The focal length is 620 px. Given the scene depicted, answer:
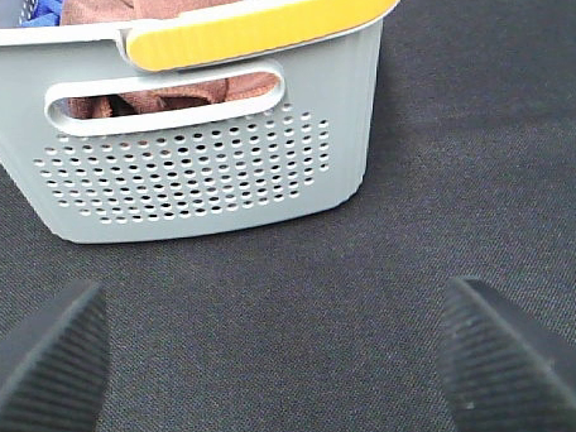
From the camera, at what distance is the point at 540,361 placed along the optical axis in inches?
3.53

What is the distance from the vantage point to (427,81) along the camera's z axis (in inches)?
19.68

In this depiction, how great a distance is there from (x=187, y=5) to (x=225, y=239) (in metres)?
0.161

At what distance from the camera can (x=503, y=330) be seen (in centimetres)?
9.8

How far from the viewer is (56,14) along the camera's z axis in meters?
0.465

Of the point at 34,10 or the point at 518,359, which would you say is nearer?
the point at 518,359

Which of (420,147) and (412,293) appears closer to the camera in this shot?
(412,293)

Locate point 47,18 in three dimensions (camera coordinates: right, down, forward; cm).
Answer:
(-18.3, -15.0, 46.2)

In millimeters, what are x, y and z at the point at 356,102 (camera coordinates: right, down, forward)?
(39, -64, 348)

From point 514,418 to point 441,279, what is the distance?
12.18 inches

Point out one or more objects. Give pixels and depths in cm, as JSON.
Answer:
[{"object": "grey perforated basket", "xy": [200, 169], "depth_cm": 36.1}]

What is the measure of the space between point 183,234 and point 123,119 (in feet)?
0.399

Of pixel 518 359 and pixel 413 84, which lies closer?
pixel 518 359

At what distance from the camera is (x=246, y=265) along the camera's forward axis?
1.349 ft

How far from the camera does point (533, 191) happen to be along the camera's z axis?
1.419 feet

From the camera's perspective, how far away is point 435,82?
0.499 meters

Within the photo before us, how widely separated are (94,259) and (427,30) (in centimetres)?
33.6

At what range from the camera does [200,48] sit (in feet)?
0.882
